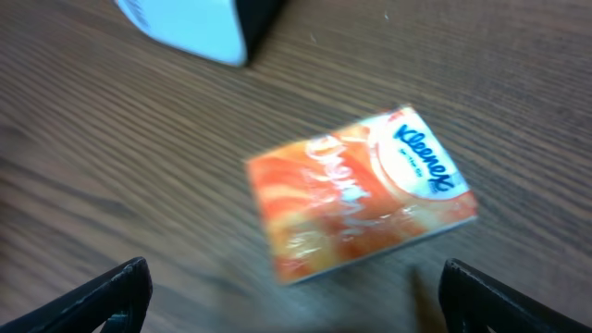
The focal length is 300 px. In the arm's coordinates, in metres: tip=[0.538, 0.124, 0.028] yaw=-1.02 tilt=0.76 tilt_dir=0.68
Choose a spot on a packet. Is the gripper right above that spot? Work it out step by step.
Packet: at (361, 189)
Going straight down, the gripper lands at: (296, 274)
Offset right in the image ≈ 0.024 m
Offset up in the image ≈ 0.029 m
Image right, in the arm's axes = (cos(yaw), sin(yaw)) = (cos(-1.02), sin(-1.02)) = (0.523, -0.852)
Image up, in the arm's axes = (-sin(yaw), cos(yaw)) = (0.852, 0.523)
Move = offset right × image right + offset up × image up = 0.024 × (0.523, -0.852) + 0.029 × (0.852, 0.523) = (0.037, -0.005) m
New position = tip + move = (0.538, 0.124) + (0.037, -0.005) = (0.575, 0.119) m
Distance to move = √(0.037² + (-0.005)²) = 0.037 m
Lined up (within 0.02 m)? 0.037 ≥ 0.02, so no
